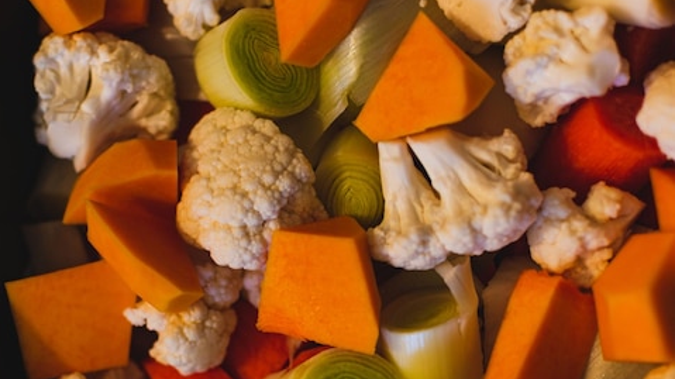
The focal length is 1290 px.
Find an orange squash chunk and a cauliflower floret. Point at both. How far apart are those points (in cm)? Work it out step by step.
Orange squash chunk: at (321, 285), depth ≈ 37.7 cm
Cauliflower floret: at (243, 188), depth ≈ 38.4 cm
Offset across the image ≈ 3.7 cm
Depth offset = 38.4 − 37.7 = 0.7 cm
Distance = √(offset across the image² + depth offset²) = √(3.7² + 0.7²) = 3.8 cm
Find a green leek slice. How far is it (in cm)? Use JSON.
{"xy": [437, 334], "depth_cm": 37.8}
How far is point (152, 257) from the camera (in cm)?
38.4
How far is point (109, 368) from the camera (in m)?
0.407
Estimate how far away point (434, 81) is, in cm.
36.6
